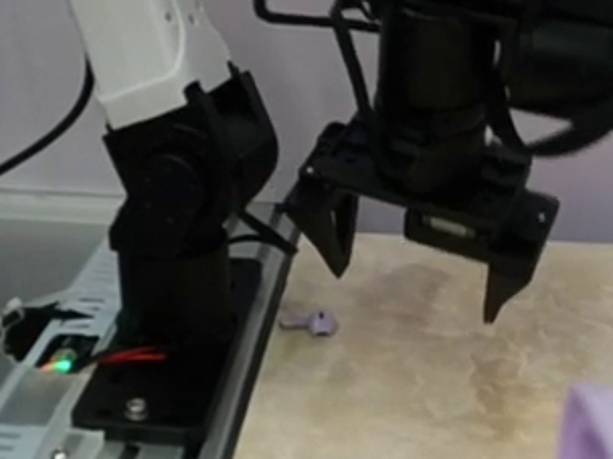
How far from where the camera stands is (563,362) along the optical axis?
1.894ft

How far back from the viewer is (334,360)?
0.584 metres

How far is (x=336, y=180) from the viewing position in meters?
0.535

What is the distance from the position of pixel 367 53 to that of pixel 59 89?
0.239 metres

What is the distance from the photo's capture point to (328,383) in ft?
1.844

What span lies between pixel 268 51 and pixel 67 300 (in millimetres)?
238

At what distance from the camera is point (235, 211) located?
0.533 meters

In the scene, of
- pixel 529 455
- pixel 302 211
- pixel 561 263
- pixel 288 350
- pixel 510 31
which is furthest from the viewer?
pixel 561 263

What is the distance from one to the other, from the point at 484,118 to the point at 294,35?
28.2 cm

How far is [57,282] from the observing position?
66.9 centimetres

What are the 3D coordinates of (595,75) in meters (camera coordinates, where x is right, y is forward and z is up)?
(0.126, 0.436, 0.067)

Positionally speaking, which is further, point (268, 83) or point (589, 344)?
point (268, 83)

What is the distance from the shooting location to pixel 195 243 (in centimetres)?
55.4

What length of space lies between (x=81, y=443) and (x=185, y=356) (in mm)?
85

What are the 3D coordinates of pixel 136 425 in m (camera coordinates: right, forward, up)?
(-0.085, 0.509, -0.097)

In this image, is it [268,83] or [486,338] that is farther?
[268,83]

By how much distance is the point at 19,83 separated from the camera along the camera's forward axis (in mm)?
783

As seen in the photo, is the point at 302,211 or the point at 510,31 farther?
the point at 302,211

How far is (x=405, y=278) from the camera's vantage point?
680 mm

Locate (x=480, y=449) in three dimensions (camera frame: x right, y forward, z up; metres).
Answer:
(0.086, 0.503, -0.110)

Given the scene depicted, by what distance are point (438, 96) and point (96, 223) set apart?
36.1 centimetres

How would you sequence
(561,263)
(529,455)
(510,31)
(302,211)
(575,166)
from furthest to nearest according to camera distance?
(575,166) → (561,263) → (302,211) → (529,455) → (510,31)

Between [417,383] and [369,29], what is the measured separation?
0.194m
